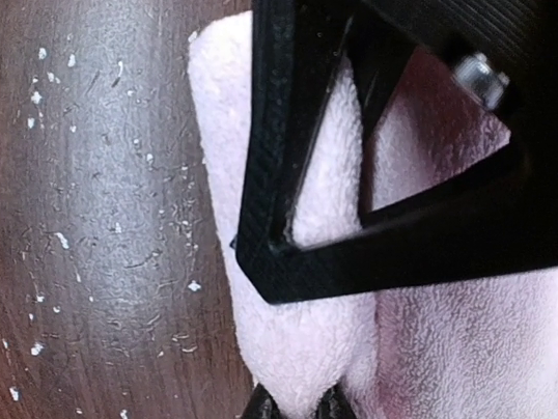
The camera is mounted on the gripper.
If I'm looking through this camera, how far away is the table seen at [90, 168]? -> 9.6 centimeters.
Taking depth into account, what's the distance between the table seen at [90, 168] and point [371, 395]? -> 10.4 centimeters.
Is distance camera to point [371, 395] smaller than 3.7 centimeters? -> No.
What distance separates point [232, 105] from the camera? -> 6.2 centimeters.
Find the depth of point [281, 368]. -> 7.2 centimeters.
